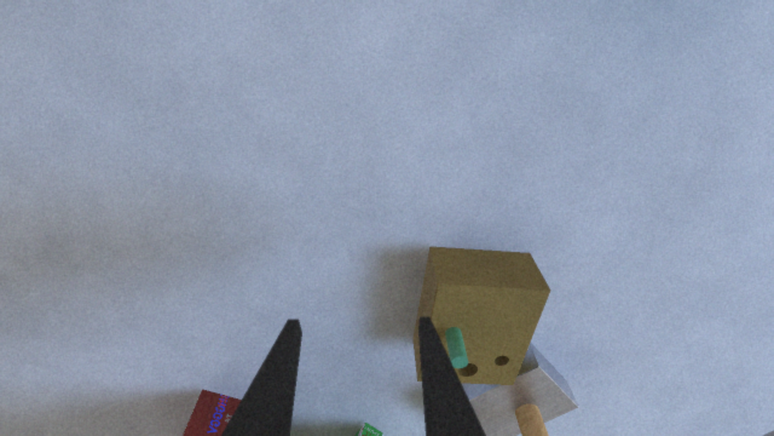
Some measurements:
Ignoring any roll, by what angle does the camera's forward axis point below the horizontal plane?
~59 degrees
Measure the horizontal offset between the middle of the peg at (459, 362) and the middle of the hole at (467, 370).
~3 centimeters
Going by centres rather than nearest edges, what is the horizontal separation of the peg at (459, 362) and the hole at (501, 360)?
~3 centimeters
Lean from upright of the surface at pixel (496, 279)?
~0 degrees
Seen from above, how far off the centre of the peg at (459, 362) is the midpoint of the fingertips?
~6 centimeters
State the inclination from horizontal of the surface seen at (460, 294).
~0 degrees
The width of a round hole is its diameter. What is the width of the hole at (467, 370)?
~1 centimeter
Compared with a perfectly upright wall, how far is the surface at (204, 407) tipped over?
~0 degrees
